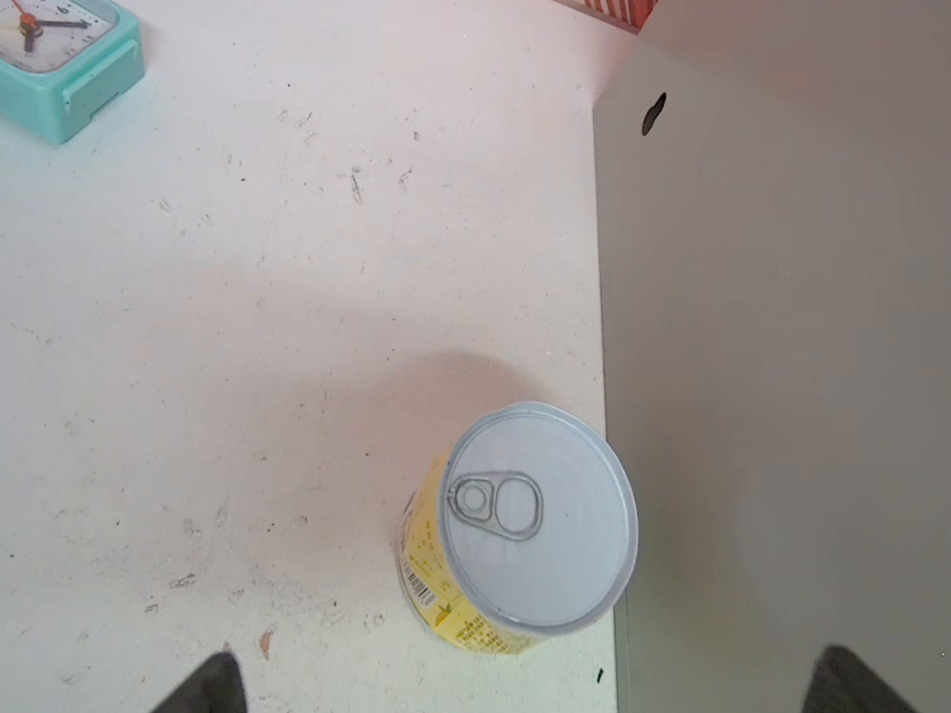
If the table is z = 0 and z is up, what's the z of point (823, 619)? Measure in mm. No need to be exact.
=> 116 mm
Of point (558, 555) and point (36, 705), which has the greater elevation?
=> Point (558, 555)
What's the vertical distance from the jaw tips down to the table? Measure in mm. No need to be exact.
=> 164 mm
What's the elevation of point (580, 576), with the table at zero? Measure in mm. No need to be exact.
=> 60 mm
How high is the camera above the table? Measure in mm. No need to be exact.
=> 264 mm
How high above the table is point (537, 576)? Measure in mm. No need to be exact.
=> 60 mm
